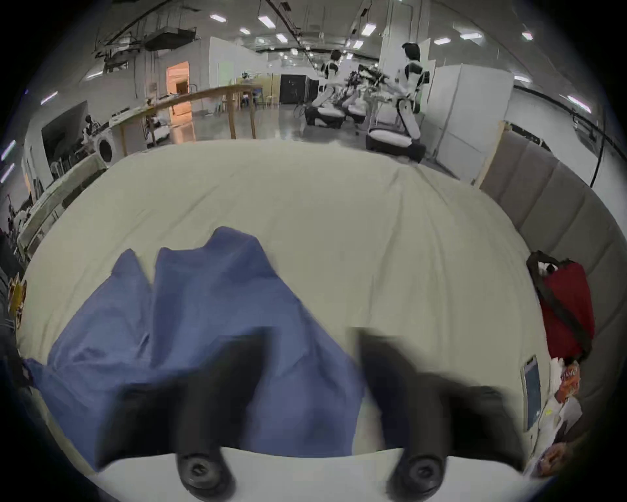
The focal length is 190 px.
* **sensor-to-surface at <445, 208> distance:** 0.51 meters
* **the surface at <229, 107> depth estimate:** 1.09 meters
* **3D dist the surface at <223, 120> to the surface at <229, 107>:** 3.94 meters
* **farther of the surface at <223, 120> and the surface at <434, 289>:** the surface at <223, 120>
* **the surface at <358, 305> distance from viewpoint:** 0.26 meters
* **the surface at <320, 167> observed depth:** 0.59 meters
